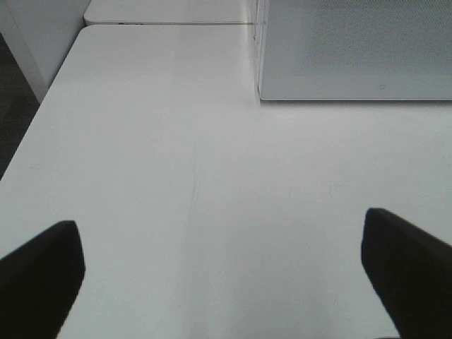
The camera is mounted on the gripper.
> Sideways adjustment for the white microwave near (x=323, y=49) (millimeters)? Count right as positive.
136
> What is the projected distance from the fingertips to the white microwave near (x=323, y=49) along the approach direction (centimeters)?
37.6
